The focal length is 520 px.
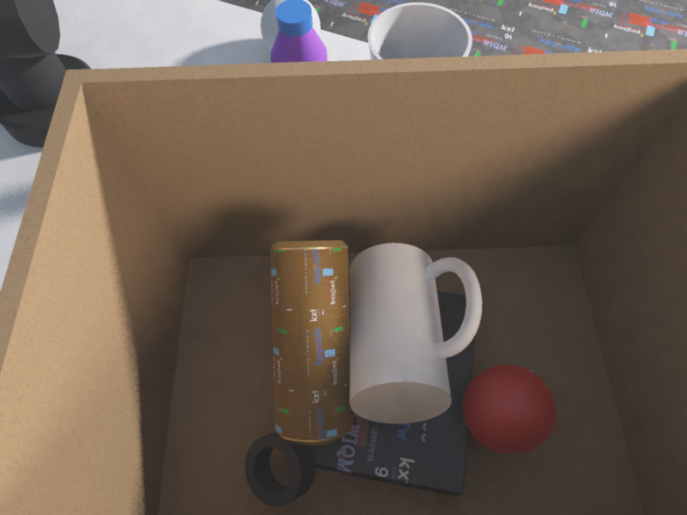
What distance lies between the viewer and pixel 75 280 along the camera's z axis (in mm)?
282

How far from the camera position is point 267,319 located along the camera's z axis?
45.8cm

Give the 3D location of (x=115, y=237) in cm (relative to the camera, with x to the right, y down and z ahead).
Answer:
(-14.5, -1.3, 33.3)

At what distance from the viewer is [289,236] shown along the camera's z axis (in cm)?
45.7

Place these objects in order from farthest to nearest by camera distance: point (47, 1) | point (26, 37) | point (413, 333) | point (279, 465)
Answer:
1. point (47, 1)
2. point (26, 37)
3. point (279, 465)
4. point (413, 333)

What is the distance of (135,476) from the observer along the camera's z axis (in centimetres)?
35.1

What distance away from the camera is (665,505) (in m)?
0.36

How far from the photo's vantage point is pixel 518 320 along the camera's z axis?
45.4cm

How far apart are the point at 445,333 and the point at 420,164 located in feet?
0.45

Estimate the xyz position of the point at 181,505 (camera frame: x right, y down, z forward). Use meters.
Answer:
(-0.121, 0.186, 0.392)

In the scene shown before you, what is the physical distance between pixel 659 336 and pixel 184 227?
368 mm

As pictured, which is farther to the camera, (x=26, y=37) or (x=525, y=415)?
(x=26, y=37)

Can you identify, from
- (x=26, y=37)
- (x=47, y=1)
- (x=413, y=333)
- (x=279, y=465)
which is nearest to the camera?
(x=413, y=333)

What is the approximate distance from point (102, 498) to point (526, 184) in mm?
353

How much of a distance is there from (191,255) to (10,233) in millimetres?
185

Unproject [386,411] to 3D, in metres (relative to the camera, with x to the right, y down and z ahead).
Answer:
(0.029, 0.103, 0.349)

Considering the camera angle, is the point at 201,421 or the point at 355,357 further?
the point at 201,421

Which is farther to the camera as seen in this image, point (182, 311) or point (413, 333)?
point (182, 311)

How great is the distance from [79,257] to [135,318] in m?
0.08

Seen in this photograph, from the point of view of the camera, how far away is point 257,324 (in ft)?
1.50

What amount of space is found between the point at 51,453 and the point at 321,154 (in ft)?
0.77

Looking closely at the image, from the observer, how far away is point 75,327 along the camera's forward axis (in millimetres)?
280

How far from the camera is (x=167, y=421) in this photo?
1.363 feet
